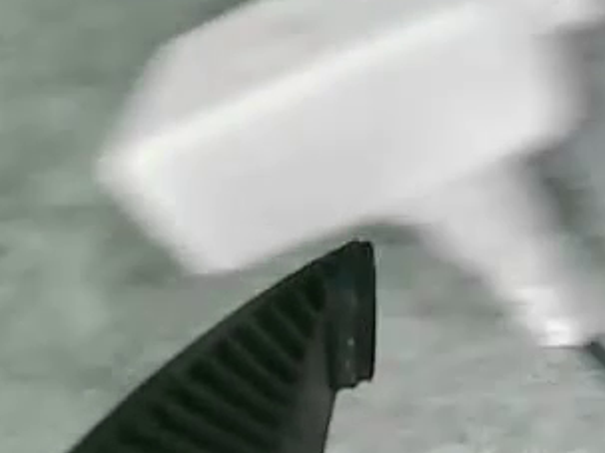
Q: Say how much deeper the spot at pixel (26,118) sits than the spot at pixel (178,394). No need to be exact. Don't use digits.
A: five centimetres
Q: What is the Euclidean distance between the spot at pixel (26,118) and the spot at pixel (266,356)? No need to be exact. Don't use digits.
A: seven centimetres
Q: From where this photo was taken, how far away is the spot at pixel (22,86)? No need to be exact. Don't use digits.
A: fifteen centimetres
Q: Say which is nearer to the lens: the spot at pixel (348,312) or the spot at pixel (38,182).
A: the spot at pixel (348,312)
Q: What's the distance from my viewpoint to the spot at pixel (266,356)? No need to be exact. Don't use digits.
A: eleven centimetres
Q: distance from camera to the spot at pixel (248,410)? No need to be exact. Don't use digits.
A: ten centimetres
